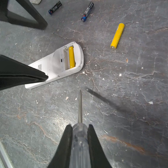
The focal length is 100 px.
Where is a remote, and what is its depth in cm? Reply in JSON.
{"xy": [57, 63], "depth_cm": 19.8}
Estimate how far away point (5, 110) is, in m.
0.251
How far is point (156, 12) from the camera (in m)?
0.164
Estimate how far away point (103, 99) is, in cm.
16.0
